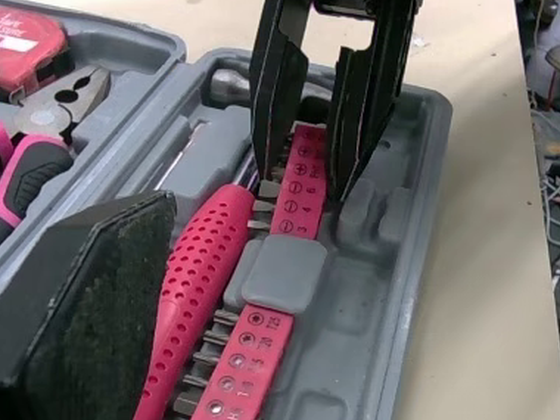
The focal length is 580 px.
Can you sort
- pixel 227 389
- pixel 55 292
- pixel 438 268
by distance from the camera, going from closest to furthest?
pixel 55 292
pixel 227 389
pixel 438 268

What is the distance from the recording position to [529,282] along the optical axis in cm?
21.7

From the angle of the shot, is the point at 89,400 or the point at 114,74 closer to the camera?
the point at 89,400

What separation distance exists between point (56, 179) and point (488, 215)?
17.3 cm

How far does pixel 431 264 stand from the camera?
8.79 inches

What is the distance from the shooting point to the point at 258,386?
0.16m

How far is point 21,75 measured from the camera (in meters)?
0.26

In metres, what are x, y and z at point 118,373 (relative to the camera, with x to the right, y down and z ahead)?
(-0.021, 0.021, 0.076)

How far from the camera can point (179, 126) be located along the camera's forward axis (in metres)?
0.24

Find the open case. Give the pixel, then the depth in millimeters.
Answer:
(369, 351), 185 millimeters

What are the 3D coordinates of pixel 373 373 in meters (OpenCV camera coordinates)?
(0.028, 0.049, 0.169)

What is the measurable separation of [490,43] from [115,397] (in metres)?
0.35

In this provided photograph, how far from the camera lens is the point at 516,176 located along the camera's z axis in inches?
10.59

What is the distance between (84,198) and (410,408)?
131mm

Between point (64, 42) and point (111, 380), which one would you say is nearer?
point (111, 380)

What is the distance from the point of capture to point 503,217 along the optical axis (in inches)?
9.72

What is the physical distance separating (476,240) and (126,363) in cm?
18.7

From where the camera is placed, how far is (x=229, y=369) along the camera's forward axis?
0.17 meters
